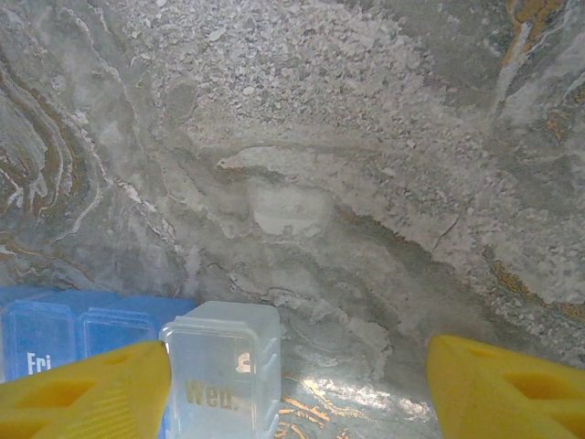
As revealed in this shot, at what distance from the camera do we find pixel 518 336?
3.69 inches

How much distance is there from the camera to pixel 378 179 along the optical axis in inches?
3.94

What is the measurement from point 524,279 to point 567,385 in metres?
0.03

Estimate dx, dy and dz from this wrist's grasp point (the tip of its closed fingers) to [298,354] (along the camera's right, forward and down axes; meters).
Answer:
(0.000, 0.017, 0.006)

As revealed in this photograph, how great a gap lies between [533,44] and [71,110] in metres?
0.14

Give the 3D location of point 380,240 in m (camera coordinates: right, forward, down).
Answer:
(0.025, 0.101, 0.006)

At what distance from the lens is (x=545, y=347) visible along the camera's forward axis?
0.302 feet

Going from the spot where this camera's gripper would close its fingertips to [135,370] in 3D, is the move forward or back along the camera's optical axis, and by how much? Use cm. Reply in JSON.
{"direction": "back", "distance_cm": 1.7}

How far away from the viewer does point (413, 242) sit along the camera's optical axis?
0.10 meters

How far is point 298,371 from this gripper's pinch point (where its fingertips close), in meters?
0.02

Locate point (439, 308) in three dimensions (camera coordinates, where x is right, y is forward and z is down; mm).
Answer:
(40, 99, 25)

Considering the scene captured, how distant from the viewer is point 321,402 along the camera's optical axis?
11.0 cm

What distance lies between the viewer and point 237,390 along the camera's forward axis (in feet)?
0.30

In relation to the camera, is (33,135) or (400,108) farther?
(33,135)

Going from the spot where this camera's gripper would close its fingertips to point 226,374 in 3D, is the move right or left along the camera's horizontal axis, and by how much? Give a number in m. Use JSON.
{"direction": "left", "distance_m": 0.018}

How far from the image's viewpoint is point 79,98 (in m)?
0.12

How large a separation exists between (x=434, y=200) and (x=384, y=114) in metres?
0.03

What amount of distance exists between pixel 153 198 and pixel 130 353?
0.180ft

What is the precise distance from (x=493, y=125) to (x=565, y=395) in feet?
0.20

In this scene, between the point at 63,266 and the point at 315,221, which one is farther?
the point at 63,266

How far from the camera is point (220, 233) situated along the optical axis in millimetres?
114

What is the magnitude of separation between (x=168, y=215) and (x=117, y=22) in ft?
0.22

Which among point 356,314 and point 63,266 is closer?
point 356,314

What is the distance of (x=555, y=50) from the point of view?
0.09 metres

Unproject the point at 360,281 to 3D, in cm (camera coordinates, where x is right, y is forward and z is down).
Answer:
(1.9, 10.4, 1.8)
